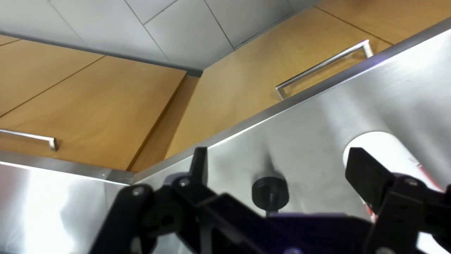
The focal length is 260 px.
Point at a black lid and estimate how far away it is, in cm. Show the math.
Pixel: (264, 192)
Opposite edges: (251, 197), (288, 192)
Span in pixels = sqrt((288 - 251)**2 + (197 - 192)**2) = 37 px
Real span ~ 6.8 cm
Depth = focal length * real span / span in pixels = 260 * 6.8 / 37 = 47.8 cm
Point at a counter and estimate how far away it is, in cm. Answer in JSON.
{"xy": [312, 152], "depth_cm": 44.1}
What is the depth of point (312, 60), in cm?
59.2
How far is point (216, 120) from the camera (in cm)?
63.4
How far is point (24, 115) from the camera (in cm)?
69.1
